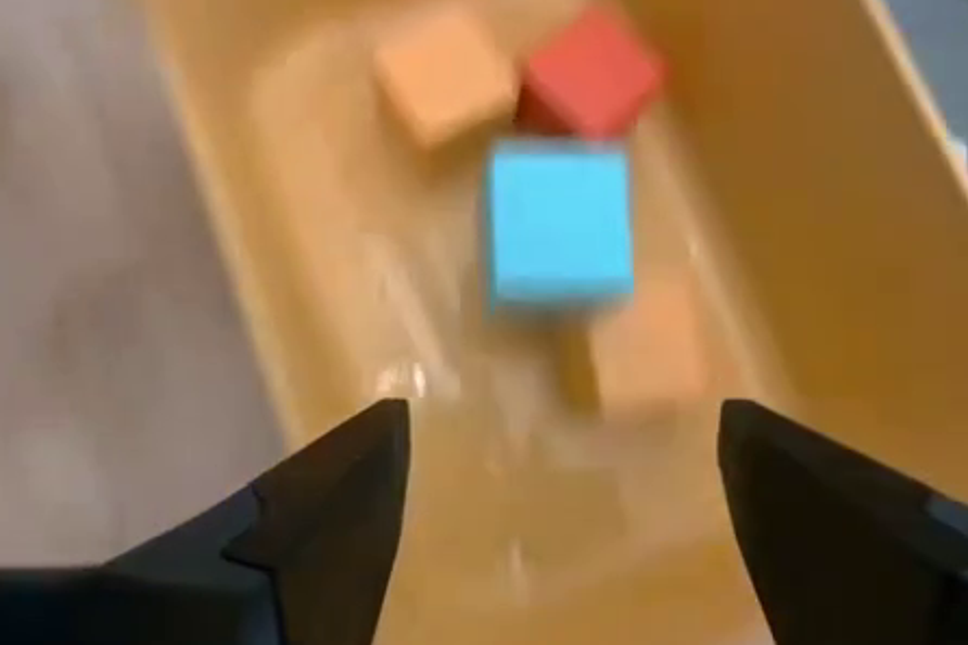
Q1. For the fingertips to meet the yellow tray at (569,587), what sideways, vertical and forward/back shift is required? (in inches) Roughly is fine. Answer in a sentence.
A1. Shift 0 inches to the right, 3 inches down and 2 inches forward.

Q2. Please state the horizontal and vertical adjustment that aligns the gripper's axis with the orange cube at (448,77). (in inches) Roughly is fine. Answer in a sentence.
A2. The gripper should go 1 inch to the left and 2 inches up.

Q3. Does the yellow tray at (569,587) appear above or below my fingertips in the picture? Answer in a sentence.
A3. The yellow tray at (569,587) appears below the fingertips in the picture.

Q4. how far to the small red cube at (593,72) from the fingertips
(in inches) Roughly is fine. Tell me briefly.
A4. It measures 4 inches.

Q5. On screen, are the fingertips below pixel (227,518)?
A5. No.

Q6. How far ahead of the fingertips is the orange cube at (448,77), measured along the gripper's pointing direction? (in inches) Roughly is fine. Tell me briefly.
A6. The orange cube at (448,77) is 4 inches ahead.

